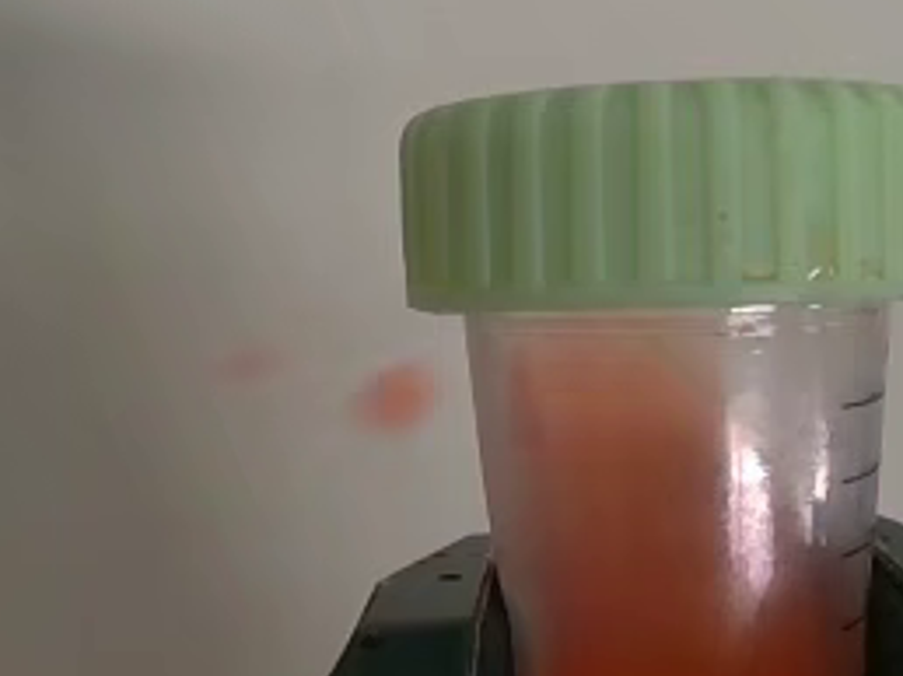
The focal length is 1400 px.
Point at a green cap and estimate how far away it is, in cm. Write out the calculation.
Pixel: (652, 194)
Endpoints: (672, 81), (678, 305)
Apparent size = sqrt((678 - 672)**2 + (305 - 81)**2) = 224 px
Real size ~ 1.2 cm
Distance from the camera = focal length * real size / apparent size = 1400 * 1.2 / 224 = 7.5 cm
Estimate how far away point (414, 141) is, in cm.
8.3
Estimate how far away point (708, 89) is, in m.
0.07
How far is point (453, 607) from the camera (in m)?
0.08
